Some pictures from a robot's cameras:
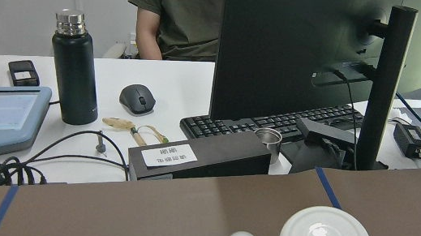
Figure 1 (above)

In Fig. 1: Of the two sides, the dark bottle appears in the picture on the left.
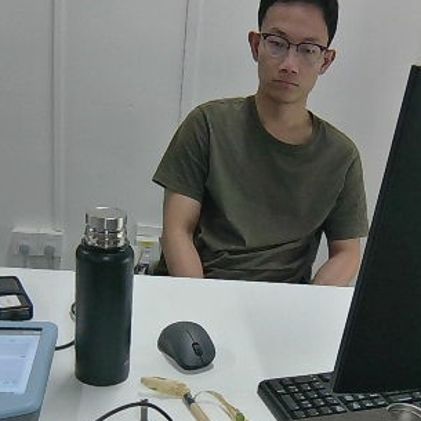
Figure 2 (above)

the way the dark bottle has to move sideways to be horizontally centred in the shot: right.
